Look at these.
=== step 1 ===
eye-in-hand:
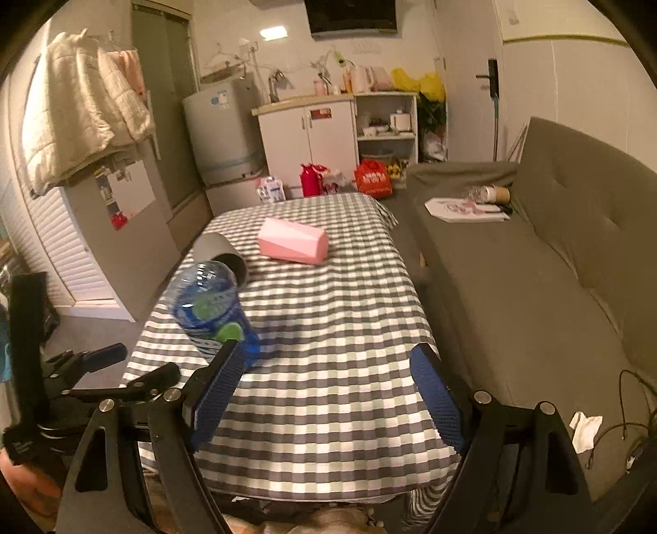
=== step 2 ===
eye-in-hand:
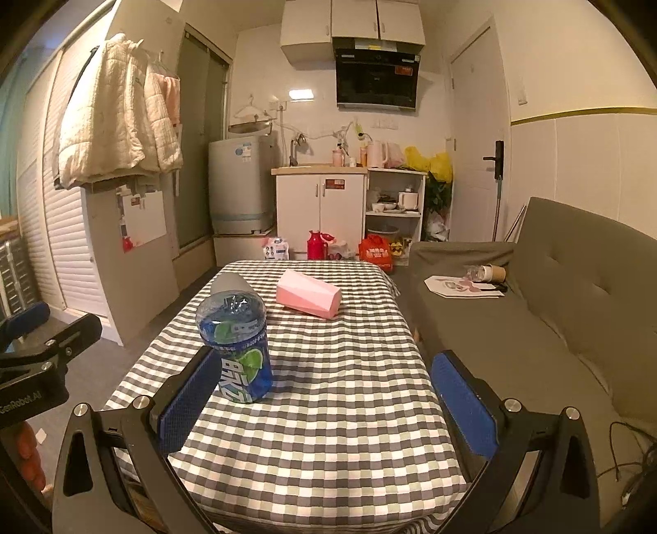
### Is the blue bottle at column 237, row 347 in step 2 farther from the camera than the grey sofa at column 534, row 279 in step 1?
no

